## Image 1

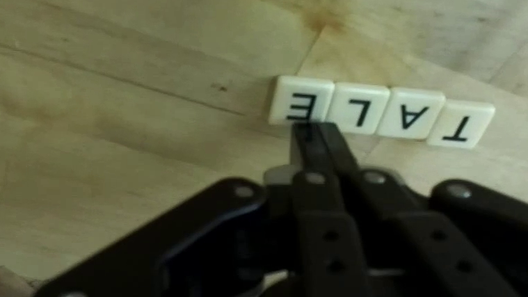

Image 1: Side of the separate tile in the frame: right.
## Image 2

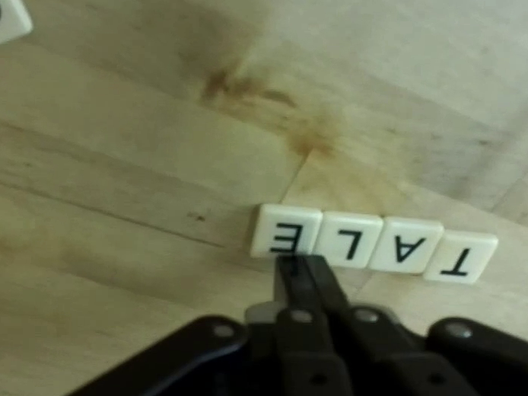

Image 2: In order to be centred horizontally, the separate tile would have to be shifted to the left.
